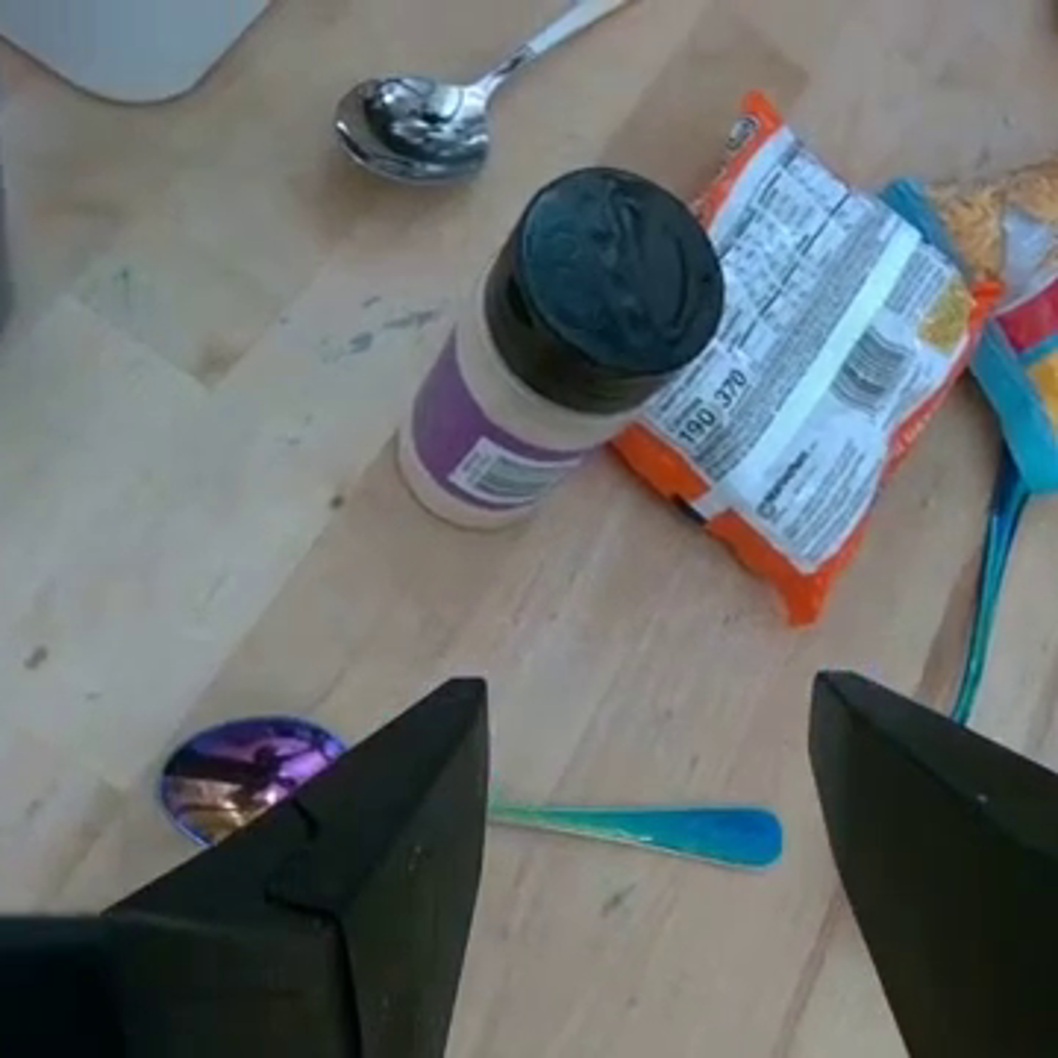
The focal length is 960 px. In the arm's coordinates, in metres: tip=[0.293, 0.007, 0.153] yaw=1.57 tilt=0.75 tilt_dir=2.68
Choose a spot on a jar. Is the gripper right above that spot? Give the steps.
Jar: pixel (595, 304)
Spot straight below the gripper: (367, 782)
Gap right in the picture ≈ 0.015 m
Gap up in the picture ≈ 0.080 m
Picture right, in the arm's axes = (cos(yaw), sin(yaw)) = (cos(1.57), sin(1.57)) = (0.001, 1.000)
Picture up, in the arm's axes = (-sin(yaw), cos(yaw)) = (-1.000, 0.001)
Move = gap right × picture right + gap up × picture up = 0.015 × (0.001, 1.000) + 0.080 × (-1.000, 0.001) = (-0.080, 0.015) m
Target = tip + move = (0.293, 0.007) + (-0.080, 0.015) = (0.213, 0.022) m
Distance to move = √((-0.080)² + 0.015²) = 0.081 m
Lined up (within 0.02 m)? 0.081 ≥ 0.02, so no
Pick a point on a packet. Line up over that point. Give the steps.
Packet: pixel (765, 442)
Spot straight below the gripper: (367, 782)
Gap right in the picture ≈ 0.102 m
Gap up in the picture ≈ 0.096 m
Picture right, in the arm's axes = (cos(yaw), sin(yaw)) = (cos(1.57), sin(1.57)) = (0.001, 1.000)
Picture up, in the arm's axes = (-sin(yaw), cos(yaw)) = (-1.000, 0.001)
Move = gap right × picture right + gap up × picture up = 0.102 × (0.001, 1.000) + 0.096 × (-1.000, 0.001) = (-0.096, 0.102) m
Target = tip + move = (0.293, 0.007) + (-0.096, 0.102) = (0.197, 0.109) m
Distance to move = √((-0.096)² + 0.102²) = 0.140 m
Already lined up (within 0.02 m)? 0.140 ≥ 0.02, so no
